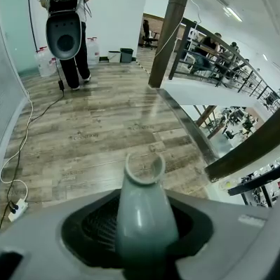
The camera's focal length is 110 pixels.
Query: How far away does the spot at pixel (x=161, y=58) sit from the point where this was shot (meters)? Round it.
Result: ~1.27 m.
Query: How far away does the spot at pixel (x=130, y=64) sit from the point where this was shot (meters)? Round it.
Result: ~2.14 m.
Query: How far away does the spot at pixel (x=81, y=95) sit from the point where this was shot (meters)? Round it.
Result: ~1.22 m.
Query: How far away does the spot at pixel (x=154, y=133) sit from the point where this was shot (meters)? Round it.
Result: ~1.07 m.
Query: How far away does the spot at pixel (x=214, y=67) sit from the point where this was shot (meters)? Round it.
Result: ~2.28 m.
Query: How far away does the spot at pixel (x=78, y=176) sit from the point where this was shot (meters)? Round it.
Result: ~0.70 m.
